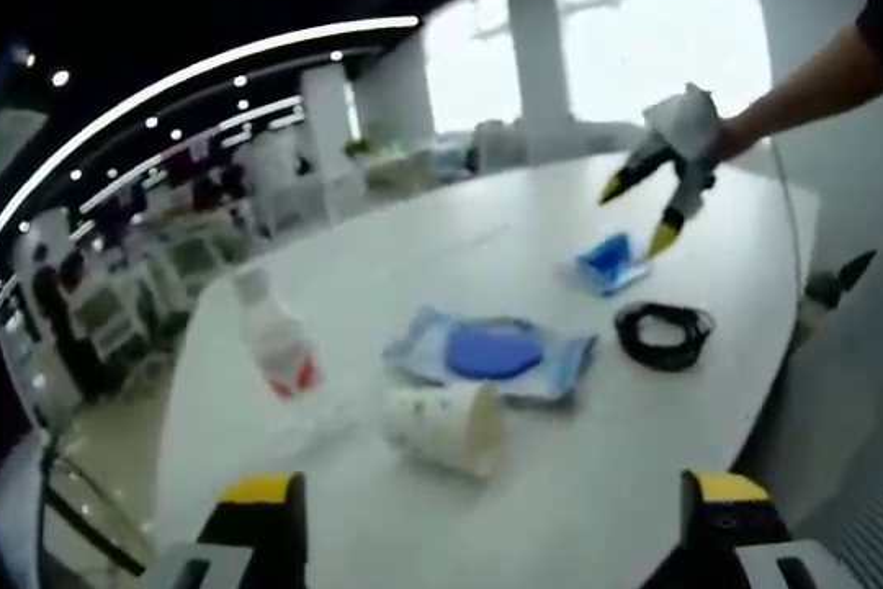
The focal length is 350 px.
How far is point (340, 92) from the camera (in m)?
4.22
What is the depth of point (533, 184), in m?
1.12
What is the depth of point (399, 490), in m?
0.25
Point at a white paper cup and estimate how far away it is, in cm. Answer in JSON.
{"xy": [447, 426], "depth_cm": 23.2}
